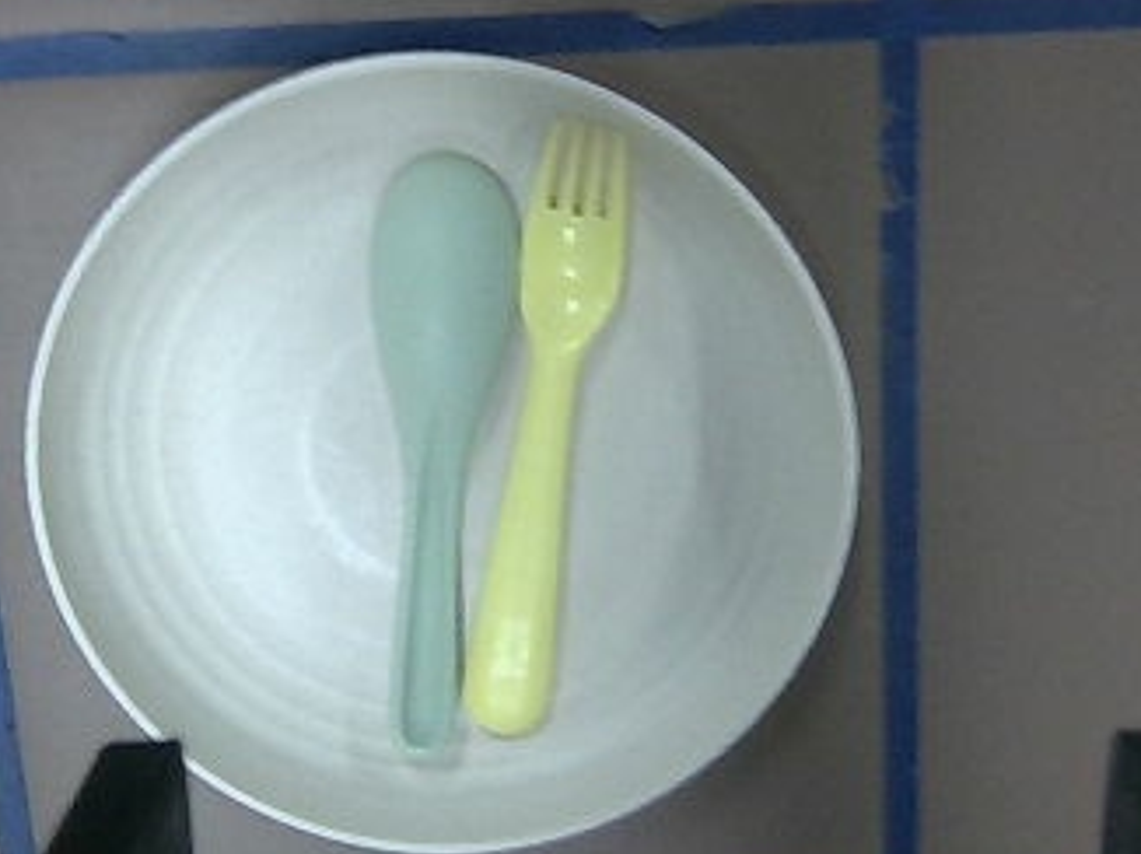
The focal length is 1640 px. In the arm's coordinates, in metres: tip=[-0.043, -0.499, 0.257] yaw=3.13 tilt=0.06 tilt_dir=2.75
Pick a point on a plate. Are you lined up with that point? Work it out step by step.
Plate: pixel (208, 421)
Going straight down, the gripper lands at: (537, 309)
Gap right in the picture ≈ -0.084 m
Gap up in the picture ≈ -0.028 m
Picture right, in the arm's axes = (cos(yaw), sin(yaw)) = (cos(3.13), sin(3.13)) = (-1.000, 0.012)
Picture up, in the arm's axes = (-sin(yaw), cos(yaw)) = (-0.012, -1.000)
Move = gap right × picture right + gap up × picture up = -0.084 × (-1.000, 0.012) + (-0.028) × (-0.012, -1.000) = (0.084, 0.027) m
Target = tip + move = (-0.043, -0.499) + (0.084, 0.027) = (0.041, -0.472) m
Distance to move = √(0.084² + 0.027²) = 0.088 m
Lined up (within 0.02 m)? 0.088 ≥ 0.02, so no
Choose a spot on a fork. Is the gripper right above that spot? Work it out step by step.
Fork: pixel (582, 194)
Going straight down, the gripper lands at: (537, 309)
Gap right in the picture ≈ 0.012 m
Gap up in the picture ≈ 0.028 m
Picture right, in the arm's axes = (cos(yaw), sin(yaw)) = (cos(3.13), sin(3.13)) = (-1.000, 0.012)
Picture up, in the arm's axes = (-sin(yaw), cos(yaw)) = (-0.012, -1.000)
Move = gap right × picture right + gap up × picture up = 0.012 × (-1.000, 0.012) + 0.028 × (-0.012, -1.000) = (-0.012, -0.028) m
Target = tip + move = (-0.043, -0.499) + (-0.012, -0.028) = (-0.055, -0.527) m
Distance to move = √((-0.012)² + (-0.028)²) = 0.030 m
Lined up (within 0.02 m)? 0.030 ≥ 0.02, so no
